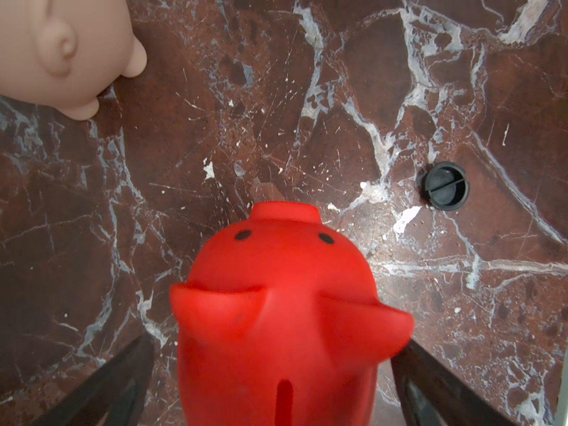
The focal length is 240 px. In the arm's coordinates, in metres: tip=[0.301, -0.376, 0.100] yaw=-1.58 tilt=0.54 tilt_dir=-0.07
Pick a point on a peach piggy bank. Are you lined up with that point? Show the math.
Peach piggy bank: pixel (46, 52)
Spot straight below the gripper: (270, 347)
Error right in the image ≈ -0.104 m
Error up in the image ≈ 0.122 m
Image right, in the arm's axes = (cos(yaw), sin(yaw)) = (cos(-1.58), sin(-1.58)) = (-0.009, -1.000)
Image up, in the arm's axes = (-sin(yaw), cos(yaw)) = (1.000, -0.009)
Move = error right × image right + error up × image up = -0.104 × (-0.009, -1.000) + 0.122 × (1.000, -0.009) = (0.123, 0.103) m
Goal = tip + move = (0.301, -0.376) + (0.123, 0.103) = (0.424, -0.273) m
Distance to move = √(0.123² + 0.103²) = 0.160 m
Lined up (within 0.02 m)? 0.160 ≥ 0.02, so no
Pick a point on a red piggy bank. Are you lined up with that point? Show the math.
Red piggy bank: pixel (287, 336)
Spot straight below the gripper: (270, 347)
Error right in the image ≈ 0.006 m
Error up in the image ≈ 0.010 m
Image right, in the arm's axes = (cos(yaw), sin(yaw)) = (cos(-1.58), sin(-1.58)) = (-0.009, -1.000)
Image up, in the arm's axes = (-sin(yaw), cos(yaw)) = (1.000, -0.009)
Move = error right × image right + error up × image up = 0.006 × (-0.009, -1.000) + 0.010 × (1.000, -0.009) = (0.010, -0.006) m
Goal = tip + move = (0.301, -0.376) + (0.010, -0.006) = (0.311, -0.382) m
Distance to move = √(0.010² + (-0.006)²) = 0.012 m
Lined up (within 0.02 m)? 0.012 < 0.02, so yes
